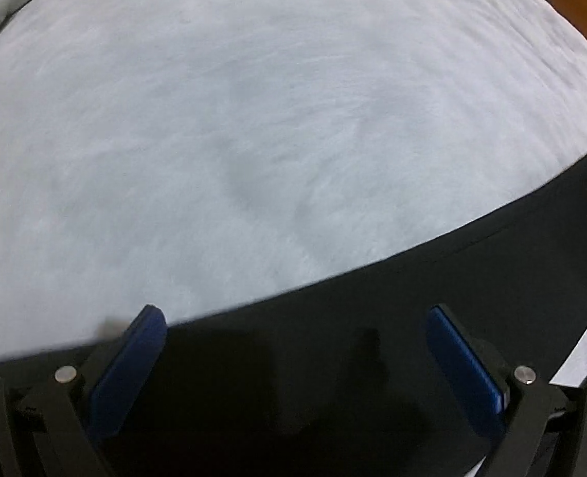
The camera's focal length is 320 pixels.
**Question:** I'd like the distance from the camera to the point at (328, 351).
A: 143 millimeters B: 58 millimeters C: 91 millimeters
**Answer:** A: 143 millimeters

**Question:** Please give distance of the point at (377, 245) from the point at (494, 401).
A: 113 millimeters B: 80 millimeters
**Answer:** A: 113 millimeters

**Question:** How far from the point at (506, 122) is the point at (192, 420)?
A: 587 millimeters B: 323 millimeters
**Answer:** B: 323 millimeters

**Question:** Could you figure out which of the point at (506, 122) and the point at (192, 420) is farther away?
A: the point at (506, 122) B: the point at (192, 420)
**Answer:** A: the point at (506, 122)

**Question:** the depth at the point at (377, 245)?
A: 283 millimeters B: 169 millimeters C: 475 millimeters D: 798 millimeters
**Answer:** B: 169 millimeters

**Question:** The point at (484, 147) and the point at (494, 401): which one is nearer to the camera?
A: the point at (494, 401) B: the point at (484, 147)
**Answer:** A: the point at (494, 401)

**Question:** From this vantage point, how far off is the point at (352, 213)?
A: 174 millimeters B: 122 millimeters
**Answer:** A: 174 millimeters

